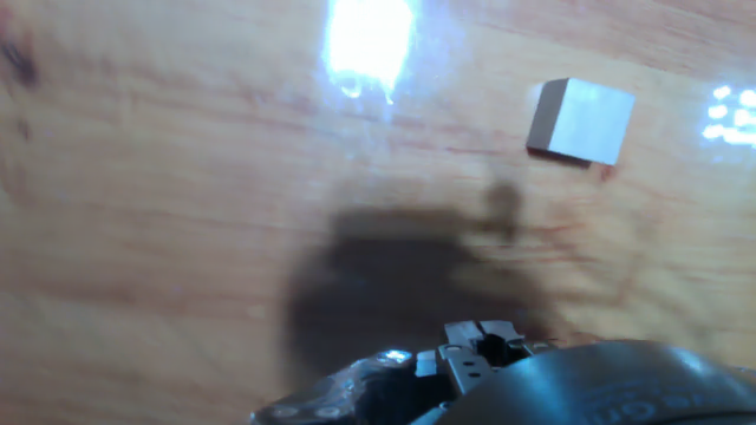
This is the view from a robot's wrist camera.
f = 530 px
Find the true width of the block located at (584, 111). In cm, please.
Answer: 6.3
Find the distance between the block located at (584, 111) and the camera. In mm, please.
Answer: 363
